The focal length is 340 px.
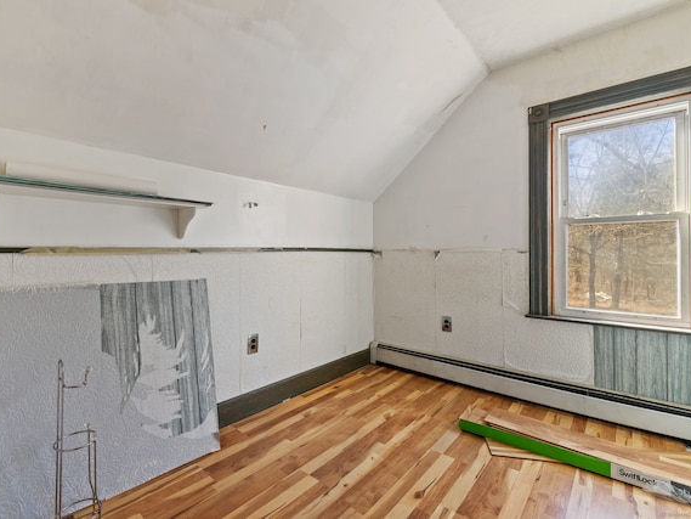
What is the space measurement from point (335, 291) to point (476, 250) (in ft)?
3.82

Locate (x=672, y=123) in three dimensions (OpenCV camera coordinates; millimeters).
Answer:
(1927, -804, 2079)

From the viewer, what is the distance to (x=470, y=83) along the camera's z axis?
2.61 metres

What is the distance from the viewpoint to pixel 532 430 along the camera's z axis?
6.33ft

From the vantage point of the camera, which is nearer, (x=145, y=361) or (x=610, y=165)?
(x=145, y=361)

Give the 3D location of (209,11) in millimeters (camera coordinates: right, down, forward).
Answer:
(-552, -1001, 1369)

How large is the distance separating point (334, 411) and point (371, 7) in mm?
2322

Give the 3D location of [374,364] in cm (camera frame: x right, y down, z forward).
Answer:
(27, 99, 324)

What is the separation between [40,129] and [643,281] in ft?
10.7

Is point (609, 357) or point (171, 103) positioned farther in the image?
point (609, 357)

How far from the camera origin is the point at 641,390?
210 cm

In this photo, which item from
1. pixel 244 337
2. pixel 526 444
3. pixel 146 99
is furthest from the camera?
pixel 244 337

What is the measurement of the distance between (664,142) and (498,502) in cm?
222

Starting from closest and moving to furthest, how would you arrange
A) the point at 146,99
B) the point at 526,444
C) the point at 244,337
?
the point at 146,99 → the point at 526,444 → the point at 244,337

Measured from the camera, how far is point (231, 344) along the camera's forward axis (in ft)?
6.86

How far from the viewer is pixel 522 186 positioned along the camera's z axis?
2490 millimetres

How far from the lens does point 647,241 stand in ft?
7.01

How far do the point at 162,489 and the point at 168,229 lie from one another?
1.23m

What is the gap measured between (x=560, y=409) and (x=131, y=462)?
2.52 m

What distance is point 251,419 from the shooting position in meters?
2.13

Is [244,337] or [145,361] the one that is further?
[244,337]

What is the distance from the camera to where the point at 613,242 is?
2241mm

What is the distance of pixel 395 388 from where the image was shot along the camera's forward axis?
8.74ft
